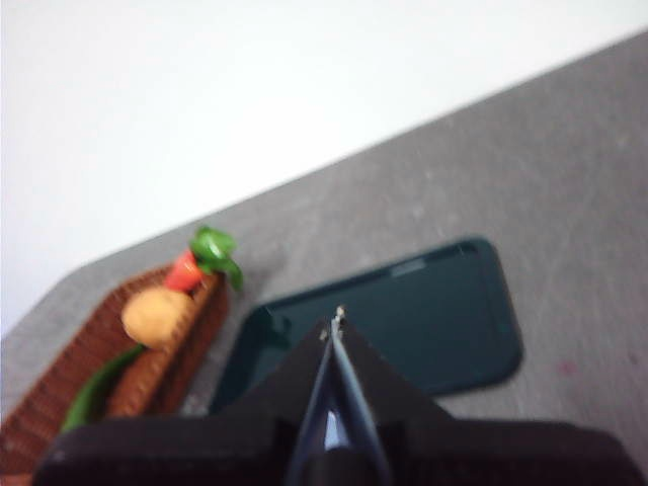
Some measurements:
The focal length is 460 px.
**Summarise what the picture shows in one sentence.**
A gripper points towards a dark tray on a grey surface, next to a brown basket holding what look like vegetables.

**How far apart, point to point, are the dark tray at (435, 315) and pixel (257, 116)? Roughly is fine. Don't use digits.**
fifty-two centimetres

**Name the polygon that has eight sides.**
An octagon

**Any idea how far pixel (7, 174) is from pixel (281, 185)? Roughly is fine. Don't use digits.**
fifty-three centimetres

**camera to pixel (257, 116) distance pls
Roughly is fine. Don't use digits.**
seventy-six centimetres

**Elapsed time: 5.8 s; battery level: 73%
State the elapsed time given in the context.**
The elapsed time is 5.8 s.

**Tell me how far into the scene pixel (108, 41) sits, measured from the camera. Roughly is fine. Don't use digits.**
seventy-three centimetres

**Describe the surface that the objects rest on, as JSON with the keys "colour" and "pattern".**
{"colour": "grey", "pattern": "mottled"}

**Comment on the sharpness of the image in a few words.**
Soft and slightly blurry

